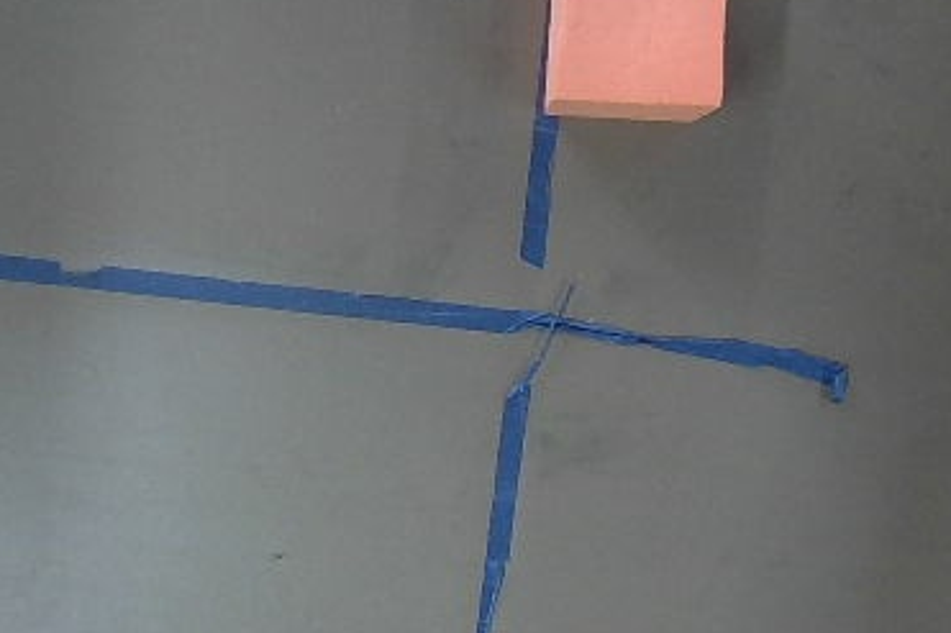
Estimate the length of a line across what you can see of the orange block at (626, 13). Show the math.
Physical span ≈ 6.0 cm
Edges: (553, 9), (724, 20)
Span in pixels = √((724 − 553)² + (20 − 9)²) = 171 px
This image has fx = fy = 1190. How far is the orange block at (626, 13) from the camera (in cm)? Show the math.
Depth = focal length × physical span ÷ span in pixels = 1190 × 6.0 ÷ 171 = 41.8 cm
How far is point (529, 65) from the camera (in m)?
0.470
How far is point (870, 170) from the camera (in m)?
0.478
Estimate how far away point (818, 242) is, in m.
0.483
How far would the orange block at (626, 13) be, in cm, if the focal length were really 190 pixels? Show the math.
Depth = focal length × physical span ÷ span in pixels = 190 × 6.0 ÷ 171 = 6.7 cm
